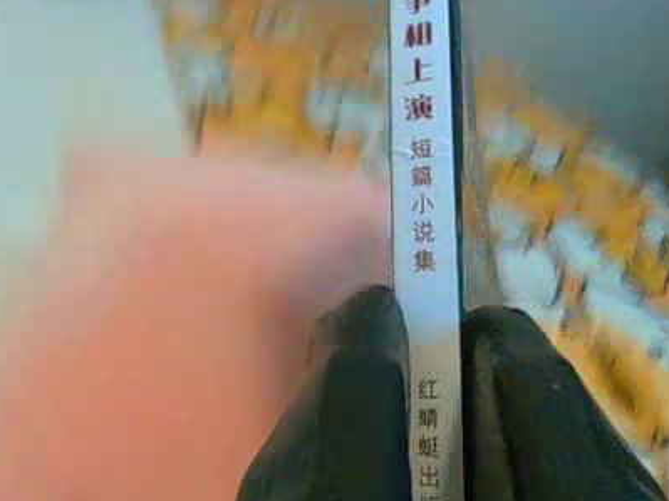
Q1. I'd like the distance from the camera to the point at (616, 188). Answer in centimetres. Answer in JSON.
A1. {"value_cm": 83.4}

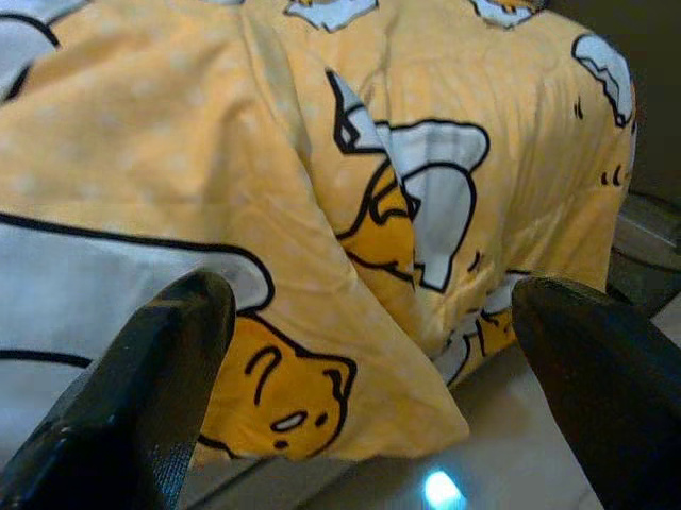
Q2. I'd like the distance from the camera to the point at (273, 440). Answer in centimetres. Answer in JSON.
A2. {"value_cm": 33.3}

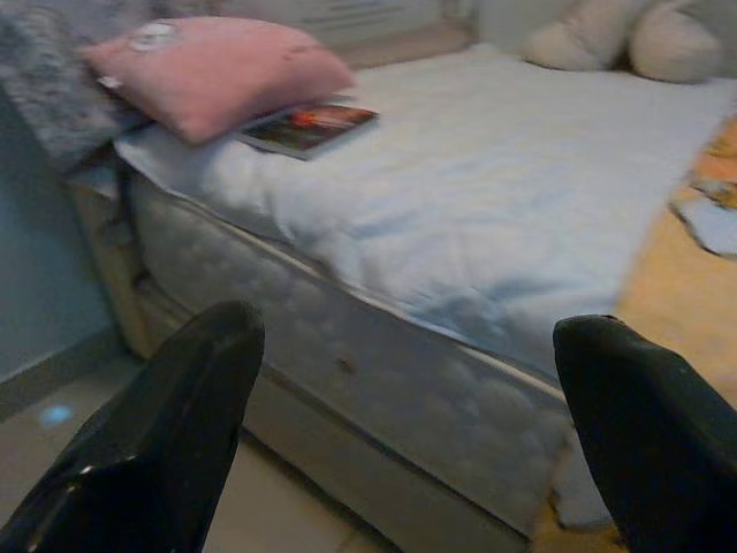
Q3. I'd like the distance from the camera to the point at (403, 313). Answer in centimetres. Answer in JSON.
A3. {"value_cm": 49.7}

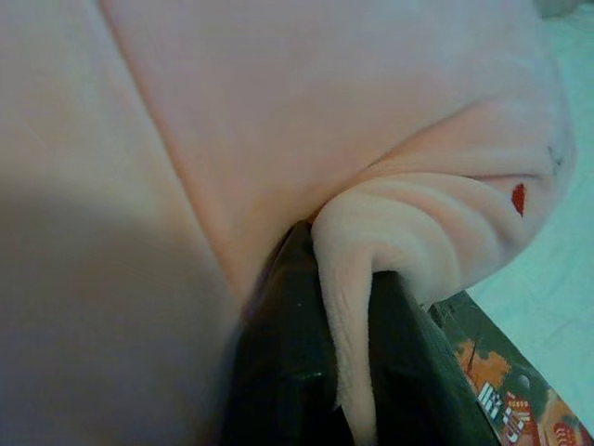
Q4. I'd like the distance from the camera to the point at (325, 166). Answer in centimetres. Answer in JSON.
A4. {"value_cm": 9.1}

